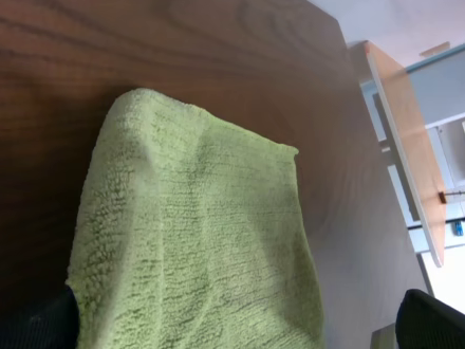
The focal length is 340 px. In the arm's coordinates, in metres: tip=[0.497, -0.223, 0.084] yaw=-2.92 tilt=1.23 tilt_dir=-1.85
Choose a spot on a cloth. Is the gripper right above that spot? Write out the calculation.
Cloth: at (193, 279)
Spot straight below the gripper: (54, 328)
Offset right in the picture ≈ 0.069 m
Offset up in the picture ≈ 0.033 m
Picture right, in the arm's axes = (cos(yaw), sin(yaw)) = (cos(-2.92), sin(-2.92)) = (-0.976, -0.220)
Picture up, in the arm's axes = (-sin(yaw), cos(yaw)) = (0.220, -0.976)
Move = offset right * picture right + offset up * picture up = 0.069 * (-0.976, -0.220) + 0.033 * (0.220, -0.976) = (-0.060, -0.047) m
New position = tip + move = (0.497, -0.223) + (-0.060, -0.047) = (0.437, -0.270) m
Length of the move = sqrt((-0.060)^2 + (-0.047)^2) = 0.076 m
Lined up (within 0.02 m)? 0.076 >= 0.02, so no
